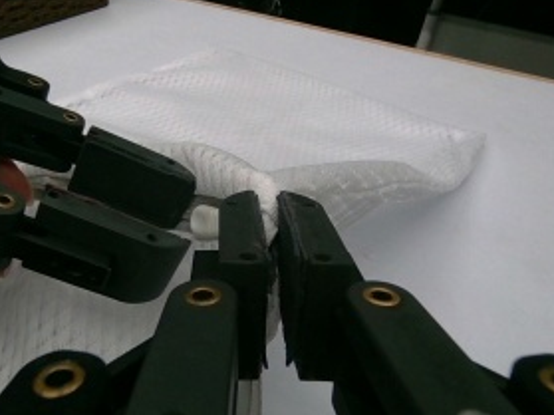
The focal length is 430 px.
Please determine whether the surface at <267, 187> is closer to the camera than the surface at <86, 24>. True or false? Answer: True.
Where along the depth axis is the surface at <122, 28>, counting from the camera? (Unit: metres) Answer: 0.465 meters.
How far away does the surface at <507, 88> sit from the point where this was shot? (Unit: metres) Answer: 0.422 meters.
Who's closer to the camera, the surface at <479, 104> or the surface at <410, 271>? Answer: The surface at <410, 271>.
